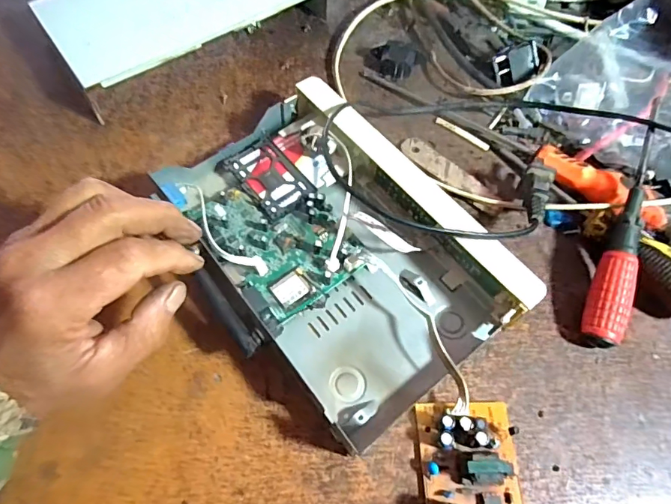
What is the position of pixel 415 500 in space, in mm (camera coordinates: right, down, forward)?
(42, 133, 260)

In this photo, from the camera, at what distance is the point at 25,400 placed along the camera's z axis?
0.751ft

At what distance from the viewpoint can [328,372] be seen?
288 millimetres

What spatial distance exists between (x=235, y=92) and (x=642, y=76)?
33.1 centimetres

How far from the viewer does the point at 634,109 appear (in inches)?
14.65

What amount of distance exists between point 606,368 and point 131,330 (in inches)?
10.89

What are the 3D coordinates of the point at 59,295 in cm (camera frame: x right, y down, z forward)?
(-12.5, 1.9, 21.0)

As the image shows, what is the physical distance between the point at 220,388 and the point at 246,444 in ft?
0.116

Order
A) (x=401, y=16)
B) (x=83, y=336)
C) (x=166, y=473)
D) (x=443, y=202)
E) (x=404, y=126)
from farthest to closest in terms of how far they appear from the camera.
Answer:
(x=401, y=16) → (x=404, y=126) → (x=443, y=202) → (x=166, y=473) → (x=83, y=336)

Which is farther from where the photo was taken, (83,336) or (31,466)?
(31,466)

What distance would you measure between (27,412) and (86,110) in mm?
254

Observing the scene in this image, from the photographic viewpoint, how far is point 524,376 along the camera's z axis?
11.53 inches

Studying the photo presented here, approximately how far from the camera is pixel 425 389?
286mm

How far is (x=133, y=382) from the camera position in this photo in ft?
0.937

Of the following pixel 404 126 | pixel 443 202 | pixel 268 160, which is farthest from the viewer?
pixel 404 126

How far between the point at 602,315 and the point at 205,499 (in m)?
0.250

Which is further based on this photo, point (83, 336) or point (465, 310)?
point (465, 310)

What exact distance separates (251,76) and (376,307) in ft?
0.775

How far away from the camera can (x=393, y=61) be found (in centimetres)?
39.7

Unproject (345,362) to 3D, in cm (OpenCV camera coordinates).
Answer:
(0.6, 6.7, 29.2)

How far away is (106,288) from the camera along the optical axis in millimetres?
218

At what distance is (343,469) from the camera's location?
0.265 meters
